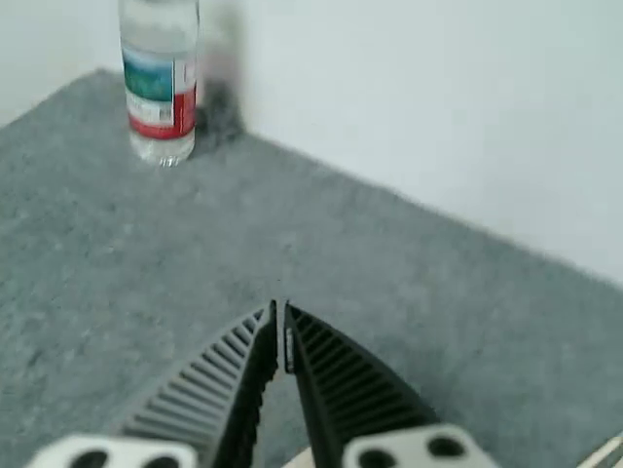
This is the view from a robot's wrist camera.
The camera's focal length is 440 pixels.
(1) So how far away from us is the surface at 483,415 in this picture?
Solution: 31.4 centimeters
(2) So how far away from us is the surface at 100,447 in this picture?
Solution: 7.1 centimeters
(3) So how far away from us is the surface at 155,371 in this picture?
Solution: 29.6 centimeters
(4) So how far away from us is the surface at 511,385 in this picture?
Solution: 33.4 centimeters
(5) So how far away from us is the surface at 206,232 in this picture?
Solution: 37.4 centimeters
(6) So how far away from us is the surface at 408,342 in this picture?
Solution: 34.2 centimeters
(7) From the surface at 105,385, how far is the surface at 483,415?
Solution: 25.8 centimeters
